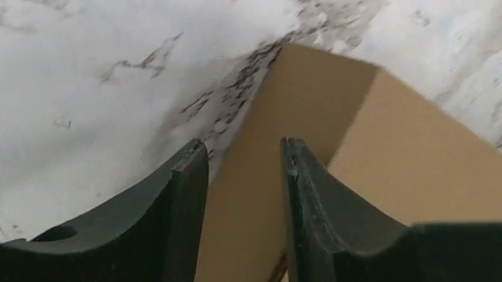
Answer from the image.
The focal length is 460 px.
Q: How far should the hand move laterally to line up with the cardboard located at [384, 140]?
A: 4.7 centimeters to the right
